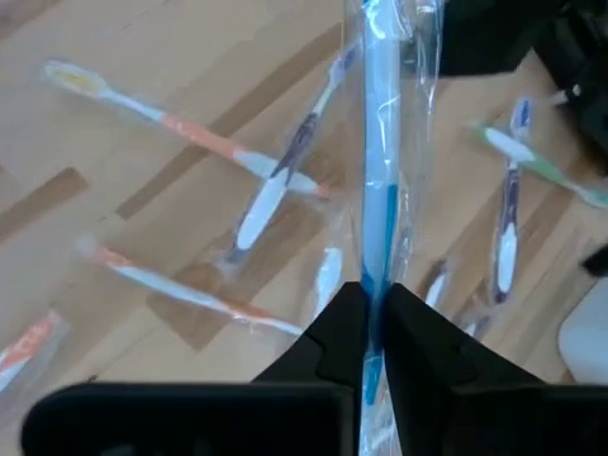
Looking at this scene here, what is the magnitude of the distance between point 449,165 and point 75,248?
0.277 m

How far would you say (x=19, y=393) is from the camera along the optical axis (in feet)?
0.766

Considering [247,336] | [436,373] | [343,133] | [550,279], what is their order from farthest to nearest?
[550,279]
[343,133]
[247,336]
[436,373]

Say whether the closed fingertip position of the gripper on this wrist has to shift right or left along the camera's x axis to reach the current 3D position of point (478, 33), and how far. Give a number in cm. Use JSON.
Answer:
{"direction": "right", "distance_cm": 3.2}

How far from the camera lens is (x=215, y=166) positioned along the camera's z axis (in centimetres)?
27.6

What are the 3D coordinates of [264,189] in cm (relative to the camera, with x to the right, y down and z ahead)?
(-2.5, -2.5, 26.8)

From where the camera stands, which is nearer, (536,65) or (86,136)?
(86,136)

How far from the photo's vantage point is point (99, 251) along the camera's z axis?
9.88 inches

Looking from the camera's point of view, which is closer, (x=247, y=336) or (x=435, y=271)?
(x=247, y=336)

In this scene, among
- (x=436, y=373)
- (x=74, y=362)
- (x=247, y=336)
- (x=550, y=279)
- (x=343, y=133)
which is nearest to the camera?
(x=436, y=373)

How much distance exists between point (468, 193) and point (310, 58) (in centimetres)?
17.0

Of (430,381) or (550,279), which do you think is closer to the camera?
(430,381)

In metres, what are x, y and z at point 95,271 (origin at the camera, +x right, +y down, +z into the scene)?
(-0.121, 0.026, 0.249)

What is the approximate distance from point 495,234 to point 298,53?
0.223m

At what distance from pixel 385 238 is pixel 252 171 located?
19.9cm

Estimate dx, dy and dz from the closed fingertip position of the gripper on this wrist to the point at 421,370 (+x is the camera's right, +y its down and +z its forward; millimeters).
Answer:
(1, 5, -40)

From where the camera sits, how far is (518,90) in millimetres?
370

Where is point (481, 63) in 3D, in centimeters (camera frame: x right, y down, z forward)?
(5.8, -5.4, 13.0)

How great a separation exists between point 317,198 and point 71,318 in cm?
16.8

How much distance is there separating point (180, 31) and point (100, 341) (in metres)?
0.200

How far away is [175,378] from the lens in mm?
259

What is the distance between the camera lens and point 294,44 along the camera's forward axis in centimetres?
30.1

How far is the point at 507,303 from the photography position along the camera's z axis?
34.8 cm

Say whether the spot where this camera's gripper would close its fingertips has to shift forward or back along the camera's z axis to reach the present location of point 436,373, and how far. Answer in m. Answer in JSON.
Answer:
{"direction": "back", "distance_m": 0.047}

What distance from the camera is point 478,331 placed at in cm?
33.6

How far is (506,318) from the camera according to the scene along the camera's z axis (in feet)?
1.137

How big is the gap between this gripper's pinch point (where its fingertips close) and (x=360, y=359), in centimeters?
4.3
